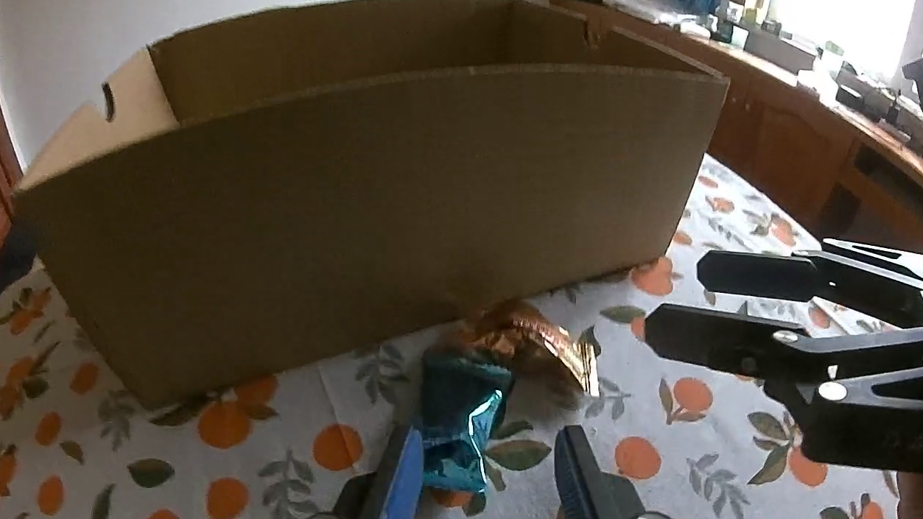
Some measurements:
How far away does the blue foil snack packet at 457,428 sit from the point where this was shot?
Roughly 16.5 cm.
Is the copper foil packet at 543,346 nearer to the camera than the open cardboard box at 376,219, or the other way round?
The open cardboard box.
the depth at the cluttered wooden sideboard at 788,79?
Roughly 104.2 cm.
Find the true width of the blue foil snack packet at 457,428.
Roughly 3.2 cm.
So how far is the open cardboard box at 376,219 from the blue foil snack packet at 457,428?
Roughly 8.1 cm.
